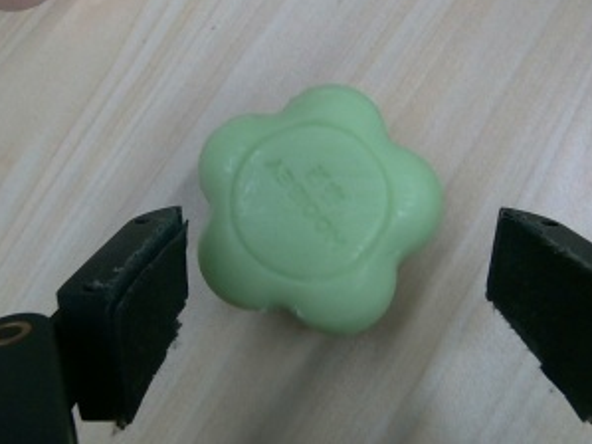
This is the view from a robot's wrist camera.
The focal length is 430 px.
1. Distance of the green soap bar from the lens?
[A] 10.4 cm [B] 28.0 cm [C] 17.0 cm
[A]
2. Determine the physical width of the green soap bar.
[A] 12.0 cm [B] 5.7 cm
[B]
